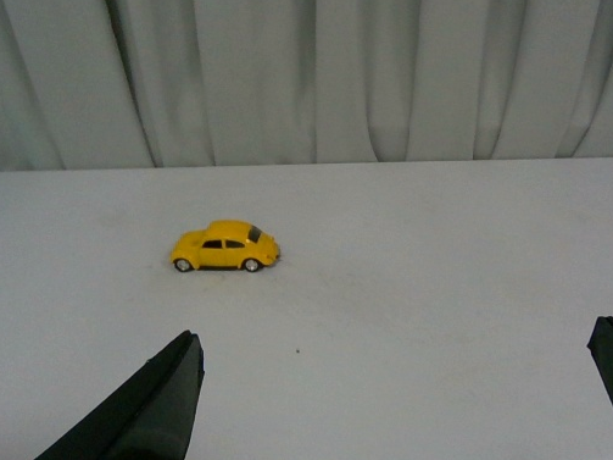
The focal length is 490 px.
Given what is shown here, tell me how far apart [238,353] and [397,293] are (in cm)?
17.4

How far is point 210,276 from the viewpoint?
1.797 feet

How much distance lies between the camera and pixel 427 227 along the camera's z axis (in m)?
0.620

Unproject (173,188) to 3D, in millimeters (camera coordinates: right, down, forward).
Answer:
(-197, -62, 737)

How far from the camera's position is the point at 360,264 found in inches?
21.78

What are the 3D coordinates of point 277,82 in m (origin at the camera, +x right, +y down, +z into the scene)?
(-0.038, -0.192, 0.632)

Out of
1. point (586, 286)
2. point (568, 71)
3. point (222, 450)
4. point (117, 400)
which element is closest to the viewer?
point (117, 400)

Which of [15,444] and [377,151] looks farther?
[377,151]

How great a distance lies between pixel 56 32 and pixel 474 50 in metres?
0.512

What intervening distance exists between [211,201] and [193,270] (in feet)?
0.536

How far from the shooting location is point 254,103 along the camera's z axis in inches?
25.39

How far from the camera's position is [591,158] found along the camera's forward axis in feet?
2.439

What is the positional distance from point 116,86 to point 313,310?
395 millimetres

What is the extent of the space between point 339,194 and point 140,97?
11.82 inches

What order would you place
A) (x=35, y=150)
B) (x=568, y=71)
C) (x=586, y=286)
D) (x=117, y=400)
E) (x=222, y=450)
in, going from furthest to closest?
(x=35, y=150)
(x=568, y=71)
(x=586, y=286)
(x=222, y=450)
(x=117, y=400)

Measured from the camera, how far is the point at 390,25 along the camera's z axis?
1.953 feet

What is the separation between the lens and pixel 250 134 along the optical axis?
2.196 ft

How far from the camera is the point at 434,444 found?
359 millimetres

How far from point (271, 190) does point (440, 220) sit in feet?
0.814

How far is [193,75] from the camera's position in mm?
637

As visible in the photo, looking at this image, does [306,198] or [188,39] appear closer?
[188,39]

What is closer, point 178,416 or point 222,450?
point 178,416

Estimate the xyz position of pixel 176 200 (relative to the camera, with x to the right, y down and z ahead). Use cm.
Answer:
(-18.6, -4.2, 70.6)
